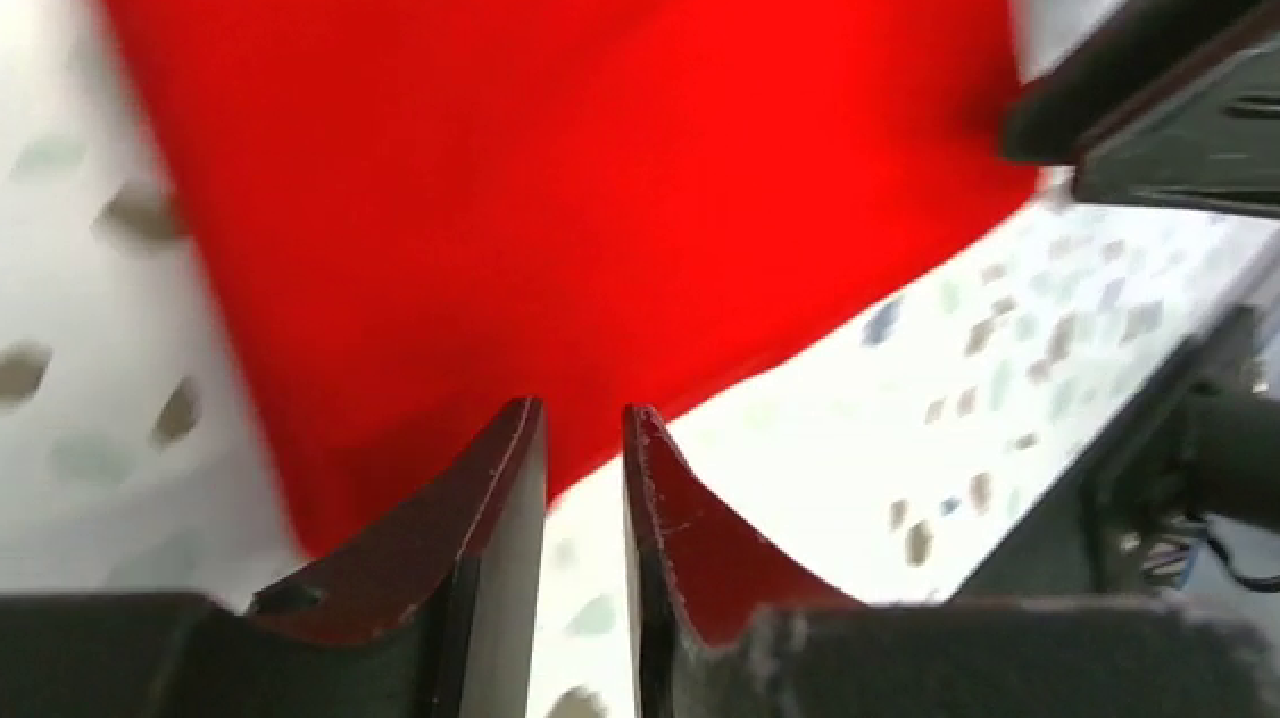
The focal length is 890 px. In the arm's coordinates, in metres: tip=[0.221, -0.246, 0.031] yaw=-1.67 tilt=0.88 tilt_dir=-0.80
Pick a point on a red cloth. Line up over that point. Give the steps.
Red cloth: pixel (574, 62)
Where the gripper would land: (493, 374)
Offset right in the image ≈ 0.019 m
Offset up in the image ≈ 0.058 m
Image right, in the arm's axes = (cos(yaw), sin(yaw)) = (cos(-1.67), sin(-1.67)) = (-0.099, -0.995)
Image up, in the arm's axes = (-sin(yaw), cos(yaw)) = (0.995, -0.099)
Move = offset right · image right + offset up · image up = 0.019 · (-0.099, -0.995) + 0.058 · (0.995, -0.099) = (0.056, -0.025) m
Goal = tip + move = (0.221, -0.246) + (0.056, -0.025) = (0.277, -0.271) m
Length of the move = √(0.056² + (-0.025)²) = 0.061 m
Lined up to begin with (within 0.02 m)? 0.061 ≥ 0.02, so no
